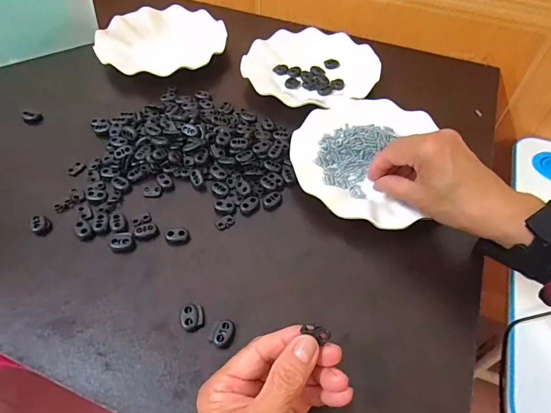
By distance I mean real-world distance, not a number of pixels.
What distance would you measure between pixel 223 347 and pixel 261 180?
0.174 meters

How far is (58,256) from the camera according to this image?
347 millimetres

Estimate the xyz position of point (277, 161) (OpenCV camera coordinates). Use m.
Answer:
(0.002, -0.051, 0.411)

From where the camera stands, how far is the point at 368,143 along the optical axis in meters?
0.415

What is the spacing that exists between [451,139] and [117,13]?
0.546 metres

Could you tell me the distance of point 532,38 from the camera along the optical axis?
0.514m

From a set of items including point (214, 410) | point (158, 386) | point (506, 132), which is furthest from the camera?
point (506, 132)

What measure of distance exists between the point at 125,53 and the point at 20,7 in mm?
174

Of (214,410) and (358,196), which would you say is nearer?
(214,410)

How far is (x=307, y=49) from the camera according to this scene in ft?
1.809

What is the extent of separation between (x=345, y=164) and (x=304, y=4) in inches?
14.49

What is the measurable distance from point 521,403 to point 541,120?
17.66 inches

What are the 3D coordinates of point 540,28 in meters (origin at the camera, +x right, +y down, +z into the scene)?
(0.376, -0.252, 0.501)

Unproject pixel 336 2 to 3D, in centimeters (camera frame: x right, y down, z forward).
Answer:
(10.2, -33.8, 59.9)

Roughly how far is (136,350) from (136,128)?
25.3cm

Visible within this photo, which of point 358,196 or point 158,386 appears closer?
point 158,386

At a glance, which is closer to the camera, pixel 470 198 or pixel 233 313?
pixel 470 198

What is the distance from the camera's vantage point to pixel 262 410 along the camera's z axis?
205mm

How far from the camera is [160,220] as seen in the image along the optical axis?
36.7cm

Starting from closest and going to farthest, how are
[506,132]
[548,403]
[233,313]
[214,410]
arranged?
[214,410]
[233,313]
[548,403]
[506,132]

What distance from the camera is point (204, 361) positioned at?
286mm

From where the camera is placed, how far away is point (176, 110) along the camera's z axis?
0.463 meters

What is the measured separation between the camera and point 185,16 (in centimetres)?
59.7
